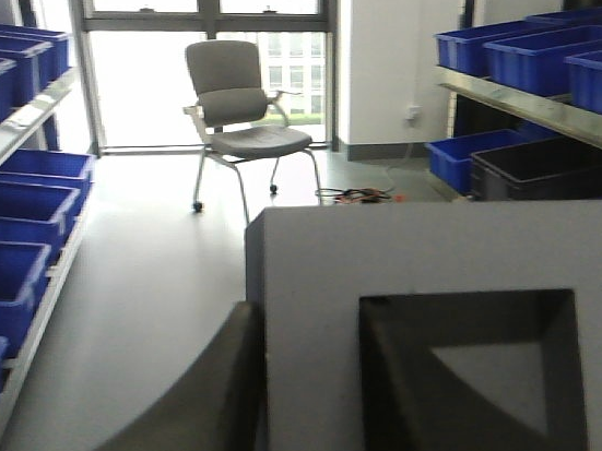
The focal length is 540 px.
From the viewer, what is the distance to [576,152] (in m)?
2.190

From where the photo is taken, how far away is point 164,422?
0.075 m

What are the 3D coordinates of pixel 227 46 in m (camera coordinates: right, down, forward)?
(-0.374, -0.917, 2.723)

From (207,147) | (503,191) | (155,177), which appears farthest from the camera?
(155,177)

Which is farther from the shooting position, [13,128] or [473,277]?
[13,128]

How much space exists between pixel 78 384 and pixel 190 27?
2671 millimetres

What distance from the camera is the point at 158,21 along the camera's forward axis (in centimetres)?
357.4

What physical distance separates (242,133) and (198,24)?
132.7 cm

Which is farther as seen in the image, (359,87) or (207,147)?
(359,87)

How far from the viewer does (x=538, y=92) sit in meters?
1.864

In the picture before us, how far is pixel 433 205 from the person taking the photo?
0.114 meters

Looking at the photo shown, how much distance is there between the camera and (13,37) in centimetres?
184.0

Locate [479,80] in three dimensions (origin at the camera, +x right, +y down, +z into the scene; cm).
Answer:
(75.3, -61.6, 225.6)

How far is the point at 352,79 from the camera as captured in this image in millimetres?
3542

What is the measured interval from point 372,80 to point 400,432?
143.65 inches

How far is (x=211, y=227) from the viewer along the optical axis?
2.695 m

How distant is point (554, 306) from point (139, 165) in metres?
3.651

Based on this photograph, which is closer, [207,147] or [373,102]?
[207,147]

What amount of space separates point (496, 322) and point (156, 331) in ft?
6.211

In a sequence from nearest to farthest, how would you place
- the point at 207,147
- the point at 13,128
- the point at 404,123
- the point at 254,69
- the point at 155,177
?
the point at 13,128, the point at 207,147, the point at 254,69, the point at 155,177, the point at 404,123

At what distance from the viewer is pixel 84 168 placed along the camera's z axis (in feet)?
7.715

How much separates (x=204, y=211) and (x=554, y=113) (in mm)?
1768

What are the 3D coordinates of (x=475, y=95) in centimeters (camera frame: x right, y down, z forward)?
(75.6, -56.3, 230.8)
